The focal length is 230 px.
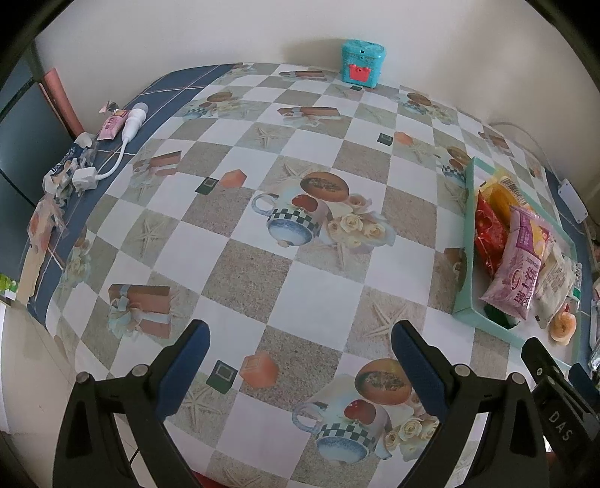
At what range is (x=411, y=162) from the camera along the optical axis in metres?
0.260

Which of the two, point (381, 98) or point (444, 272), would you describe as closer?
point (444, 272)

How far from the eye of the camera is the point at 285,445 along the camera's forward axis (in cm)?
14.1

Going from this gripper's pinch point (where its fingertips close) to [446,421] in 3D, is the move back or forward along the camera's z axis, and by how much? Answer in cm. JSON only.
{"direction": "back", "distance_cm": 8.8}

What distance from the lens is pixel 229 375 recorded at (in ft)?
0.542

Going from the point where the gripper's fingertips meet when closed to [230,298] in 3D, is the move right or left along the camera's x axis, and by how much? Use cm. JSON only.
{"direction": "left", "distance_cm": 6.0}

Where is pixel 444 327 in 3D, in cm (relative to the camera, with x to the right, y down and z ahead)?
(13.8, 6.5, 17.9)

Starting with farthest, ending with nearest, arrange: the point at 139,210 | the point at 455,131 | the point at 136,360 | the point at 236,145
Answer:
the point at 455,131, the point at 236,145, the point at 139,210, the point at 136,360

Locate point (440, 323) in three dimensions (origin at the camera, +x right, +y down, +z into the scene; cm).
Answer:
(13.2, 6.1, 18.0)

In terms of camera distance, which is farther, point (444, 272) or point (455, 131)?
point (455, 131)

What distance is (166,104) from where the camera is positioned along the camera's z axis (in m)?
0.348

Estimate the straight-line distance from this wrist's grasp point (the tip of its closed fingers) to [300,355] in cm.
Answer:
6.2

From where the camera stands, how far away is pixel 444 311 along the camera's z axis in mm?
185

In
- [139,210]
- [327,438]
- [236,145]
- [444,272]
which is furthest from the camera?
[236,145]

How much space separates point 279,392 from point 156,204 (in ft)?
0.814

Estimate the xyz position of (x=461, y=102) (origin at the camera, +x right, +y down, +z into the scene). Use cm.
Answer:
(36.1, -34.5, 32.4)

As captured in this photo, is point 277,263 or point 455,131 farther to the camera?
point 455,131

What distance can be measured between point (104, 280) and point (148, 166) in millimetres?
176

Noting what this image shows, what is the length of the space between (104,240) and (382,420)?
0.366 m

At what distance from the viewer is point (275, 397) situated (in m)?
0.159

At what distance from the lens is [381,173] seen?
25.0 cm

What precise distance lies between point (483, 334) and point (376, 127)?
0.308 metres

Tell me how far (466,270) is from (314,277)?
150 mm

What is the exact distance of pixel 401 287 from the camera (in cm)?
19.6

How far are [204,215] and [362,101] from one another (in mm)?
322

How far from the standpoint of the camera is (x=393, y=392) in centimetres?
15.8

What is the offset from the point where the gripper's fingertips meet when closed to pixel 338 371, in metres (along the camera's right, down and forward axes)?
(0.032, 0.057, 0.037)
